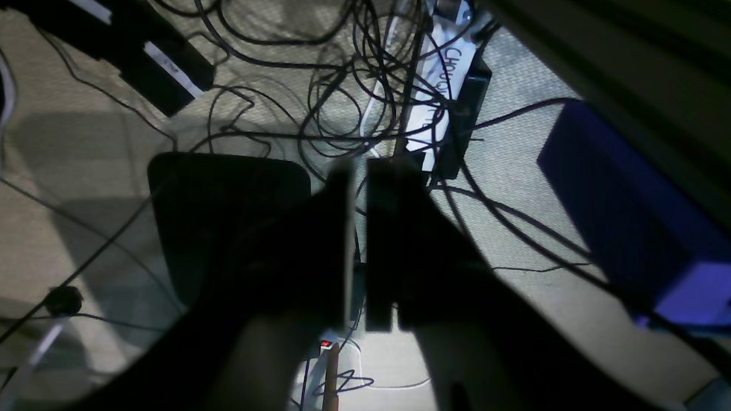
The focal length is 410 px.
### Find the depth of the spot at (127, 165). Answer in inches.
Roughly 25.4 in.

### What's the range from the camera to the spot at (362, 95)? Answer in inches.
22.6 in or so.

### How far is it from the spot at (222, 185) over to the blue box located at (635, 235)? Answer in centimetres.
Estimated: 60.3 cm.

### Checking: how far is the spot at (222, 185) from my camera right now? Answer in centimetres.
Somewhere near 64.8 cm.

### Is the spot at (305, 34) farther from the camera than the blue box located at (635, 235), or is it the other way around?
The spot at (305, 34) is farther.

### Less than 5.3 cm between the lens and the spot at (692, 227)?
No

